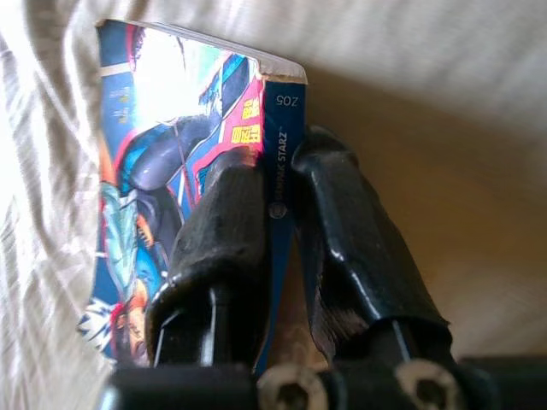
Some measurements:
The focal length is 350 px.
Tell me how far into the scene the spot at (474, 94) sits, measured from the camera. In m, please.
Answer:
0.087 m.
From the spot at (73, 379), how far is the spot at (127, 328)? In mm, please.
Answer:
83 mm.
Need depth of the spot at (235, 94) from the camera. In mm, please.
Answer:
101 mm.
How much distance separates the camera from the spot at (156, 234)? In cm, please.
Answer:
18.2 cm.
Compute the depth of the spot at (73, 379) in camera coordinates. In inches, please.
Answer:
10.1 in.
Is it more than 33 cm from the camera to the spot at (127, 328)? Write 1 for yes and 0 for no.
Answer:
0
